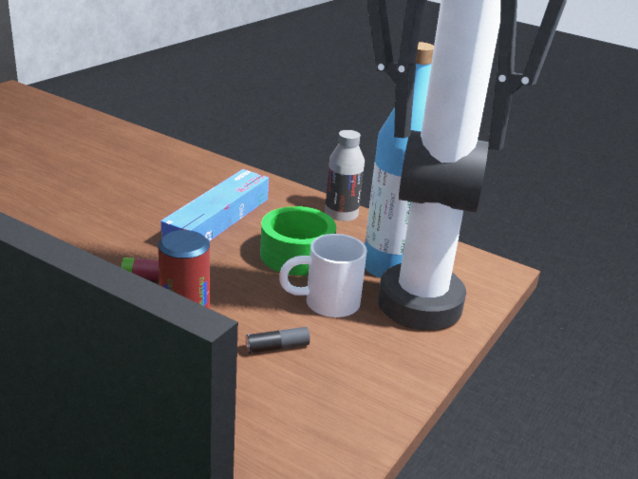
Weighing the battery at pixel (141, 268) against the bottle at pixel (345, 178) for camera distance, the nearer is the battery.
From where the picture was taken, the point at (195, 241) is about 0.83 m away.
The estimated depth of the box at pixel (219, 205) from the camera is 1.10 m.
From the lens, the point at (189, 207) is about 1.09 m away.
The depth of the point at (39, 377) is 0.47 m.
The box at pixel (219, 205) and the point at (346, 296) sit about 0.25 m from each other.
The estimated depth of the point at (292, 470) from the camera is 0.75 m.
